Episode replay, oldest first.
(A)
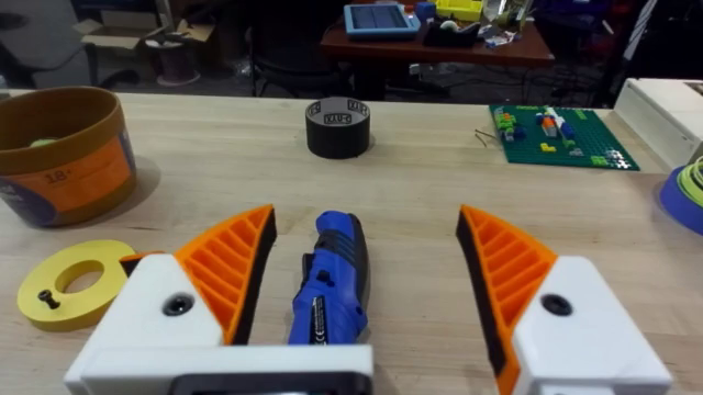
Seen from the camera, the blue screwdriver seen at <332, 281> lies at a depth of 31 centimetres.
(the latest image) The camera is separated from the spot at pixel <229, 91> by 290 centimetres.
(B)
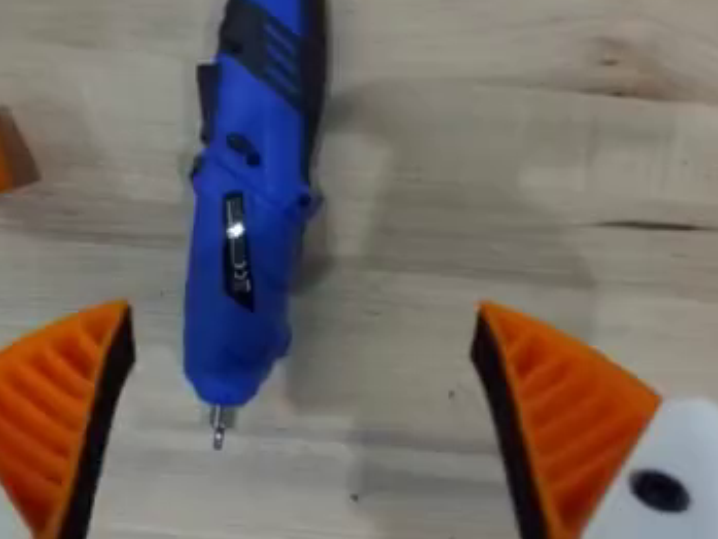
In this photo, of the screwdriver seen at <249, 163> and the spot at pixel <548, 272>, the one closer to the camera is the screwdriver seen at <249, 163>.
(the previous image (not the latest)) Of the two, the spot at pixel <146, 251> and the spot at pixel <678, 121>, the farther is the spot at pixel <678, 121>.
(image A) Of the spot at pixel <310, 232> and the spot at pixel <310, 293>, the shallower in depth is the spot at pixel <310, 293>.
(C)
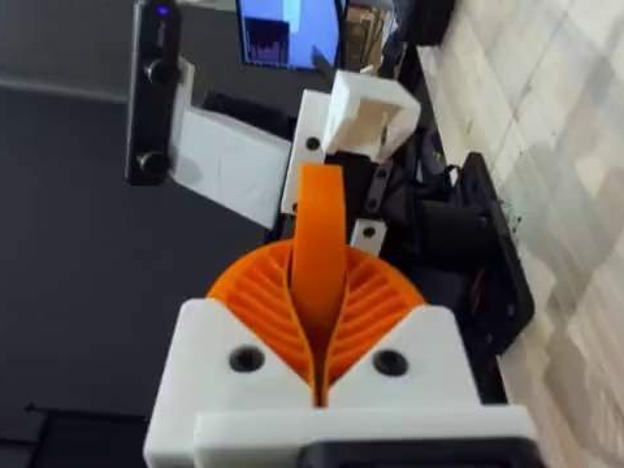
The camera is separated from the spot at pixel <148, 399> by 209 centimetres.
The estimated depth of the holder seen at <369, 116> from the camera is 22 centimetres.
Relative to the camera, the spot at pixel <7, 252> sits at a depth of 252 centimetres.
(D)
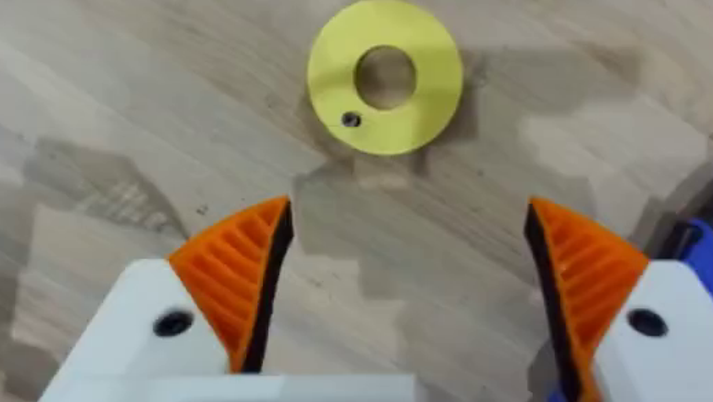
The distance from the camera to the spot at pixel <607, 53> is 28 centimetres.
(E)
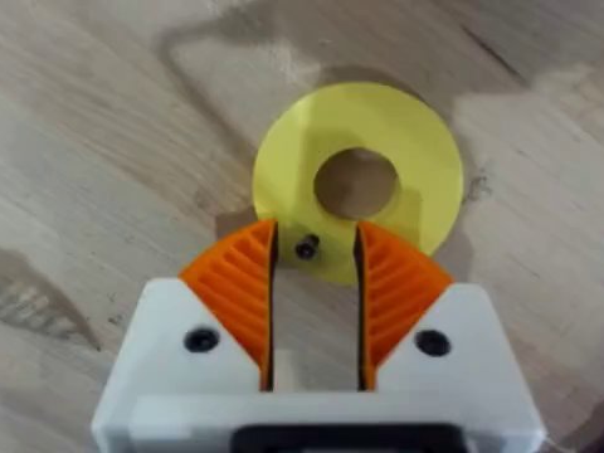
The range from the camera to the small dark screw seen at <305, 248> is 21 centimetres.
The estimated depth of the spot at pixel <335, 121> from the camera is 19 centimetres.
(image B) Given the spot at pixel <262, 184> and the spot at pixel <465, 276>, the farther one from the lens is the spot at pixel <465, 276>.
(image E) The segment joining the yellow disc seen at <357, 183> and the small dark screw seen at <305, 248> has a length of 4 centimetres.
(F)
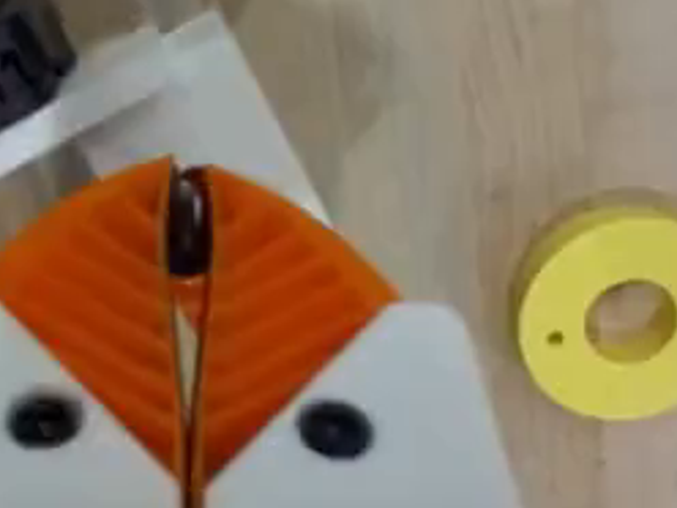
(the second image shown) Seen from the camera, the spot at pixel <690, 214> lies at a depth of 38 centimetres.
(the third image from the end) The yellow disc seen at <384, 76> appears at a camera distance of 30 centimetres.
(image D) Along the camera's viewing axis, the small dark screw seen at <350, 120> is 29 centimetres out.
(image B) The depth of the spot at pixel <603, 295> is 38 centimetres.
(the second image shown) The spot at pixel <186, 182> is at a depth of 35 centimetres.
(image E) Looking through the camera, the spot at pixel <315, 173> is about 19 centimetres away.
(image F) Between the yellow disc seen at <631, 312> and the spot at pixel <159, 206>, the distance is 32 centimetres.
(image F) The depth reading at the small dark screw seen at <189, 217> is 15 centimetres.
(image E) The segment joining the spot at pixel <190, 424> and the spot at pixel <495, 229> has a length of 16 centimetres.
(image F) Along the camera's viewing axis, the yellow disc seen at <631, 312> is 44 centimetres out.
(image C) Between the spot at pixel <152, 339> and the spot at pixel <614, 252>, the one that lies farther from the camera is the spot at pixel <152, 339>.
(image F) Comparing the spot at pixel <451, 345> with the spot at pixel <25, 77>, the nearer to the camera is the spot at pixel <451, 345>.
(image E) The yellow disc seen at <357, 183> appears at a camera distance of 21 centimetres.
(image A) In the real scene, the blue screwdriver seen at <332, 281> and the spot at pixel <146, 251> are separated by 20 centimetres, point to point.
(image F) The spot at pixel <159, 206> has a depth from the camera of 15 centimetres.
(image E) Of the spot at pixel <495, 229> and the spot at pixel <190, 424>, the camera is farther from the spot at pixel <495, 229>.
